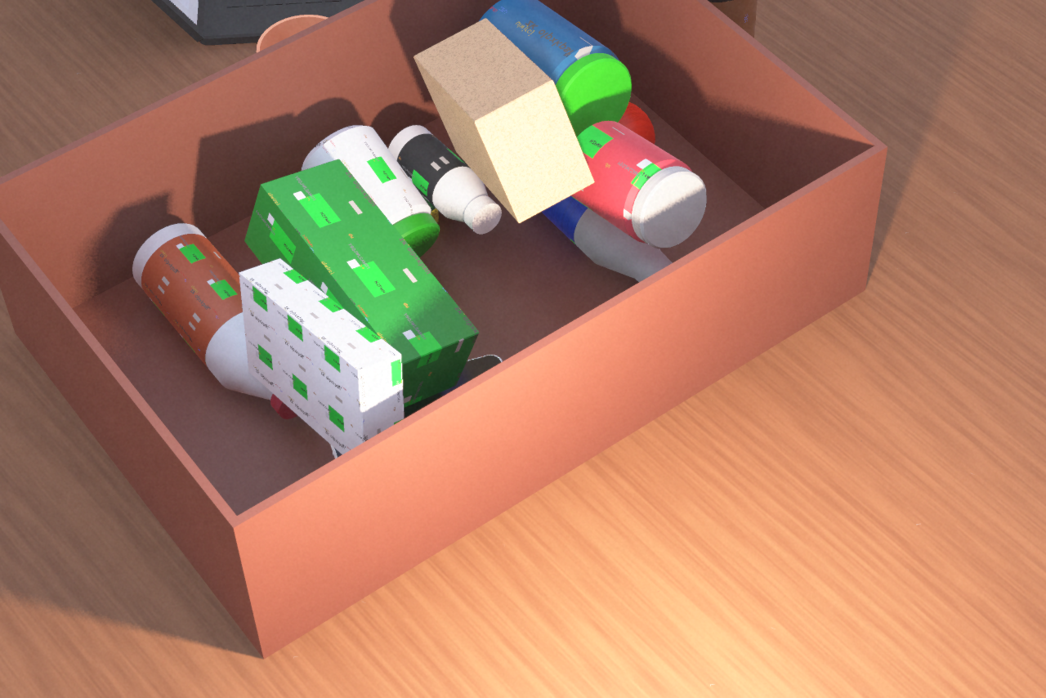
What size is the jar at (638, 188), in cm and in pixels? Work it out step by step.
True span ≈ 11.0 cm
Edge pixels: (583, 154), (698, 225)
Span in the image = sqrt((698 - 583)^2 + (225 - 154)^2) = 135 px
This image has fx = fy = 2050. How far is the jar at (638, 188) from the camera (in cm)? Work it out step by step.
Distance from the camera = focal length * true span / span in the image = 2050 * 11.0 / 135 = 167.0 cm
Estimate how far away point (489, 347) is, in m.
1.706
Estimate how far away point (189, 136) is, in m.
1.702
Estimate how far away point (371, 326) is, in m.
1.573
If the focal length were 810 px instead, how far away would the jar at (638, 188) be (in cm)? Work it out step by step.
Distance from the camera = focal length * true span / span in the image = 810 * 11.0 / 135 = 66.0 cm
